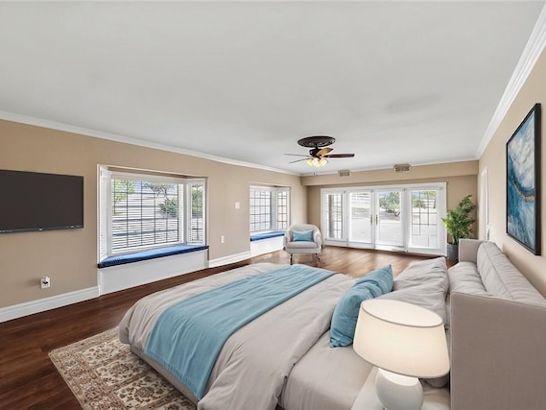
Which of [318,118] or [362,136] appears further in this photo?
[362,136]

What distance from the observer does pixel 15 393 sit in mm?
1819

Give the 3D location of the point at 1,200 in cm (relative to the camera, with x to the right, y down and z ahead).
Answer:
(-307, -5, 285)

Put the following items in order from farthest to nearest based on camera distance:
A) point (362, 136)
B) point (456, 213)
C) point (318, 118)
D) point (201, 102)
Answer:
point (456, 213), point (362, 136), point (318, 118), point (201, 102)

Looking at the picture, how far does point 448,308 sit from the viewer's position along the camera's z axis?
6.00 feet

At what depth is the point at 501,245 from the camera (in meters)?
3.05

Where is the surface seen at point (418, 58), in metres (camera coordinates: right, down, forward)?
(1.05, -1.06, 1.91)

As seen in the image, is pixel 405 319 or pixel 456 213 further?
pixel 456 213

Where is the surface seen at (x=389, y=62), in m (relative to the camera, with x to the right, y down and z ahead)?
(0.86, -1.06, 1.96)

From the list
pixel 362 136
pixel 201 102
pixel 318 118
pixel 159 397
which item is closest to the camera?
pixel 159 397

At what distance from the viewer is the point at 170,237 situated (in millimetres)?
5160

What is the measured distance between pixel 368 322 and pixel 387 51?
68.9 inches

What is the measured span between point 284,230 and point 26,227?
578 centimetres

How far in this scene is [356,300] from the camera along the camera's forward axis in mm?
1580

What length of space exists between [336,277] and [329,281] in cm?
19

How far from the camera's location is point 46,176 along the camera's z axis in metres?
3.19

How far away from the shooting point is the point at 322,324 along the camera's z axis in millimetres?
1703

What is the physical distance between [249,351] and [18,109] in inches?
139

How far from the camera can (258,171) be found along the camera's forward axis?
6.64 m

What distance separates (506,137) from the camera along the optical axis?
9.07ft

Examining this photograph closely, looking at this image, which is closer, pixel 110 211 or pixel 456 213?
pixel 110 211

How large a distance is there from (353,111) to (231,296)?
7.65 ft

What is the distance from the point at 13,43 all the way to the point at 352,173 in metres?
6.97
